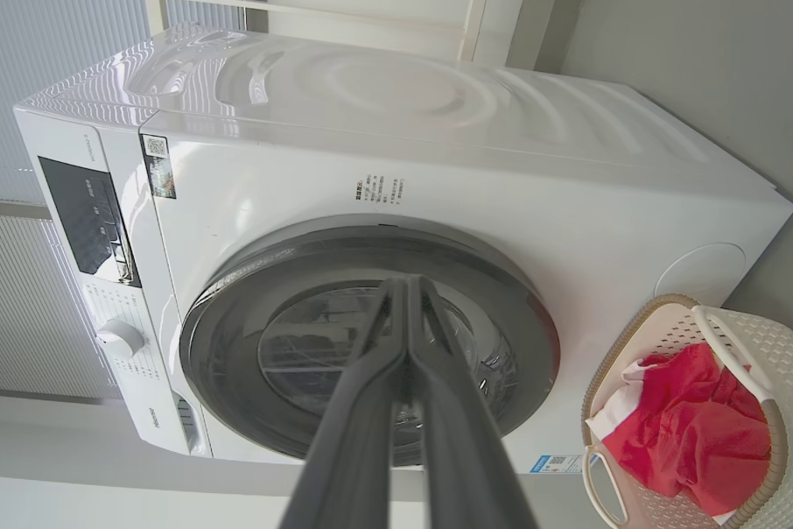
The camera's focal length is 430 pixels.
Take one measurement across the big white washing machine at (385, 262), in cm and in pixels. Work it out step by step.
Physical size ≈ 77.9 cm
Edge pixels: (57, 225), (720, 301)
Size in the image = √((720 − 57)² + (301 − 225)²) = 667 px
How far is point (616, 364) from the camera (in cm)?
55.4
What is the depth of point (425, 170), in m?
0.423
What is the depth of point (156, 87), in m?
0.496
